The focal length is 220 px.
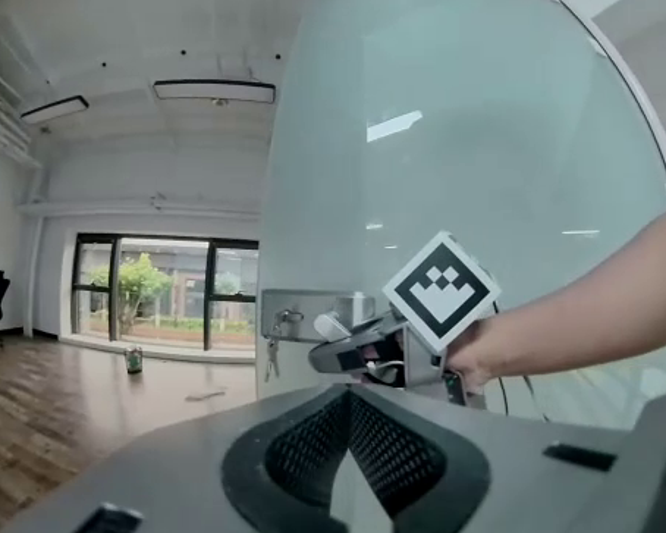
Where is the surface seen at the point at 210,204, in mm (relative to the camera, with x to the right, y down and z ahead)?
(-1615, -815, 2687)

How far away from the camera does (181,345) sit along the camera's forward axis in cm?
300.6

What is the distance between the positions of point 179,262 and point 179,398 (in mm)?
2173

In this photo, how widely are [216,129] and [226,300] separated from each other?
101.95 inches

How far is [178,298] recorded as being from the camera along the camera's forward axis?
3080 millimetres

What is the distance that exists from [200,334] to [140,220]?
2027 millimetres

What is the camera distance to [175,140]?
2.766m

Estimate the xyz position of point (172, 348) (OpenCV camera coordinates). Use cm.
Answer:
(-243.9, 122.5, 284.3)

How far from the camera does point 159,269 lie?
304.0 centimetres

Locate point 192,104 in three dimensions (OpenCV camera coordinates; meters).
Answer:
(-1.880, -2.149, 2.320)

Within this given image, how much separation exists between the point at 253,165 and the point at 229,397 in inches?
119.82

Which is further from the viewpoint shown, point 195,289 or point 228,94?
point 195,289

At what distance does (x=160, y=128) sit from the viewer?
2.596 metres

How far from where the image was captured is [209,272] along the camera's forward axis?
317.4 centimetres

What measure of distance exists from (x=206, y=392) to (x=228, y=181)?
2.751 meters

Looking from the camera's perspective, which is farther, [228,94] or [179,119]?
[179,119]

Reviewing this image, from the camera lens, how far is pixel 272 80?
2.057 m

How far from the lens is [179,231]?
9.861ft

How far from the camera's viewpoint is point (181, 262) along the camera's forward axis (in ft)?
10.270

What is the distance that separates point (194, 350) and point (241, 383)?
1.318m
